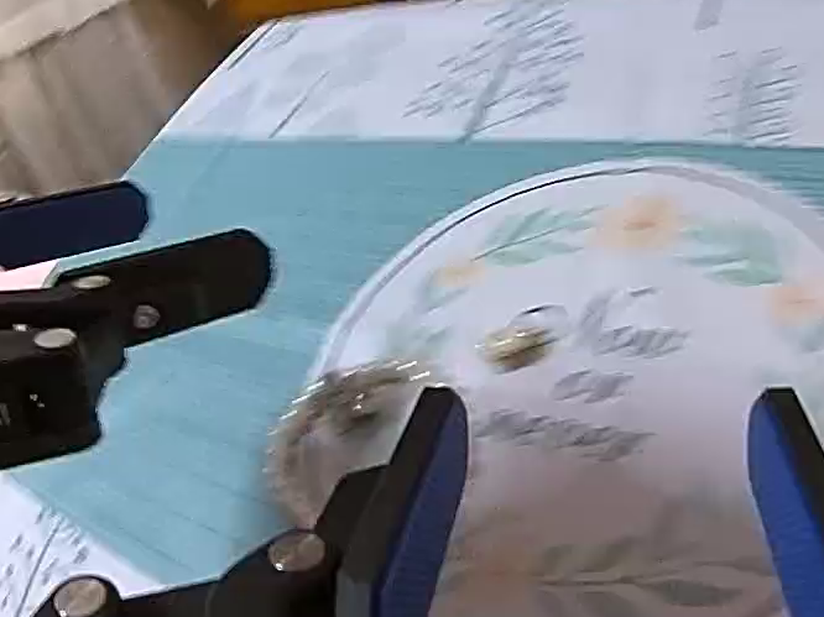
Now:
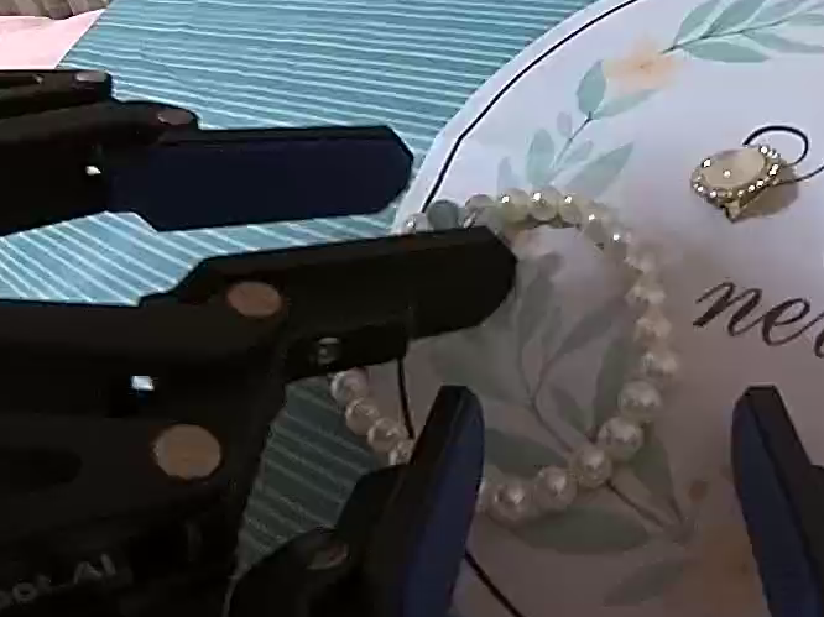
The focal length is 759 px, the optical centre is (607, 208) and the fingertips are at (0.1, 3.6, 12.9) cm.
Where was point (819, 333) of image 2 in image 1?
[547, 437]
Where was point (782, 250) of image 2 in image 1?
[529, 388]
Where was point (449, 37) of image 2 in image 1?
[341, 253]
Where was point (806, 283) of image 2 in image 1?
[540, 408]
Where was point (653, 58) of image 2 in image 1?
[468, 265]
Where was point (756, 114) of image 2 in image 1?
[528, 300]
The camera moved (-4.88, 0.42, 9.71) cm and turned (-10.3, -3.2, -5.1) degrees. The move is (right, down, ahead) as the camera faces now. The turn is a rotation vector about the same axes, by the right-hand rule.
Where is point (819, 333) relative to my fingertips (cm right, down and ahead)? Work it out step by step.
In image 1: (547, 437)
Lens distortion: small
With the camera's turn undone = (547, 437) rotated by (10.3, 3.2, 5.1) degrees = (578, 290)
Shift in x = 578 − 819 = -241 px
Pixels from centre = 578 − 607 = -29 px
Depth = (focal length × move right − pixels from centre × move ahead) ÷ shift = (759 × (-4.88) − (-29) × 9.71) ÷ (-241) = (-3703.92 − (-281.59)) ÷ (-241) = -3422.33 ÷ (-241) = 14.2 cm
Right of the camera = (x − centre x) × depth ÷ focal length = (819 − 607) × 14.2 ÷ 759 = 4.0 cm
Down from the camera = (y − centre y) × depth ÷ focal length = (333 − 208) × 14.2 ÷ 759 = 2.3 cm
Offset = (right, down, depth) − fingertips = (4.0, 2.3, 14.2) − (0.1, 3.6, 12.9) = (3.9, -1.3, 1.3) cm
Would the fingertips close on that exact spot? no
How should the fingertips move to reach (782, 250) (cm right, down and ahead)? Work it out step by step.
In image 1: (529, 388)
Lens distortion: small
With the camera's turn undone = (529, 388) rotated by (10.3, 3.2, 5.1) degrees = (564, 242)
Shift in x = 564 − 782 = -218 px
Pixels from centre = 564 − 607 = -43 px
Depth = (focal length × move right − pixels from centre × move ahead) ÷ shift = (759 × (-4.88) − (-43) × 9.71) ÷ (-218) = (-3703.92 − (-417.53)) ÷ (-218) = -3286.39 ÷ (-218) = 15.1 cm
Right of the camera = (x − centre x) × depth ÷ focal length = (782 − 607) × 15.1 ÷ 759 = 3.5 cm
Down from the camera = (y − centre y) × depth ÷ focal length = (250 − 208) × 15.1 ÷ 759 = 0.8 cm
Offset = (right, down, depth) − fingertips = (3.5, 0.8, 15.1) − (0.1, 3.6, 12.9) = (3.4, -2.8, 2.2) cm
Would the fingertips close on that exact spot? no
